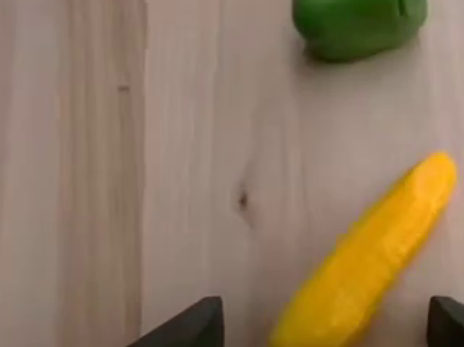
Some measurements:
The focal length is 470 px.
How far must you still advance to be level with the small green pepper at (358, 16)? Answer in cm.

3.6 cm in the pointing direction.

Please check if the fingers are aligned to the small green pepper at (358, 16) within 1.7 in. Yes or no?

no

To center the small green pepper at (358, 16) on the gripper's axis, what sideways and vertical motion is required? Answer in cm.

You'd move 0.7 cm to the right and 6.7 cm up.

